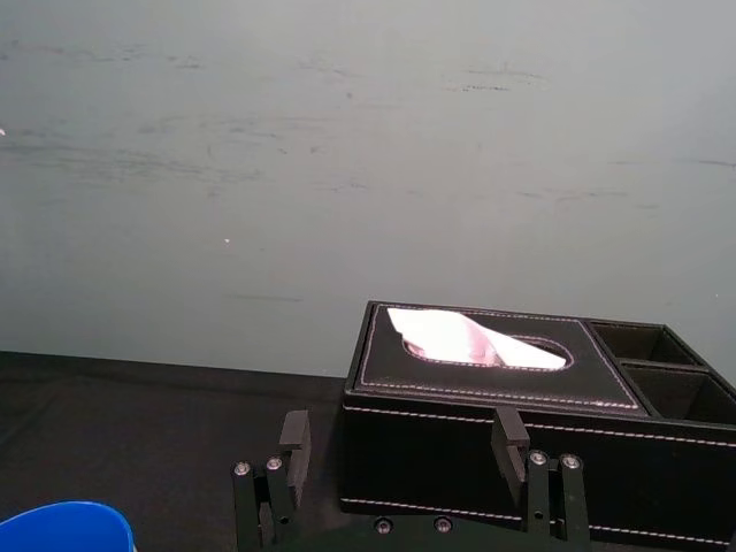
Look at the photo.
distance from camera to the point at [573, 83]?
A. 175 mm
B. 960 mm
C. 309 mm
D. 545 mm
D.
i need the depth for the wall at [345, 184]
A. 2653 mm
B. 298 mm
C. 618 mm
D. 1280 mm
C.
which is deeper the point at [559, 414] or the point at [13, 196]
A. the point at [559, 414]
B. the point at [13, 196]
B.
